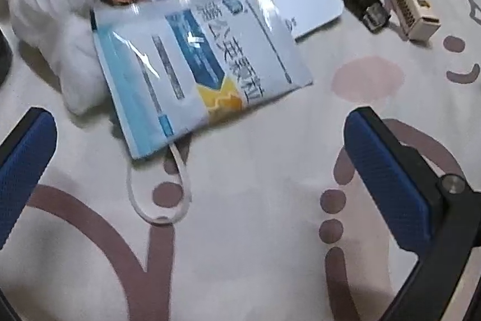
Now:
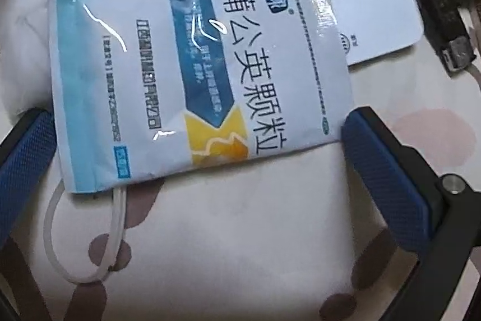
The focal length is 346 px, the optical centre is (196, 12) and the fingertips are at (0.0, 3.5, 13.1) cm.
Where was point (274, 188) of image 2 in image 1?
[266, 126]
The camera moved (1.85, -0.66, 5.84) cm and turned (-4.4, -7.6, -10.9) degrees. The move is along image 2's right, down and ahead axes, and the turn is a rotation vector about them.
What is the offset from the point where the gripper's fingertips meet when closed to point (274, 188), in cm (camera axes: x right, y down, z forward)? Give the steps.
Same point in image 1: (266, 126)
Lens distortion: too large to triangulate
Estimated depth: about 9.9 cm
Right of the camera: about 2.5 cm
Down from the camera: about 5.7 cm
From the fingertips = (right, down, depth) - fingertips = (2.5, 5.7, 9.9) - (0.0, 3.5, 13.1) = (2.5, 2.2, -3.2) cm
Between the fingers? maybe
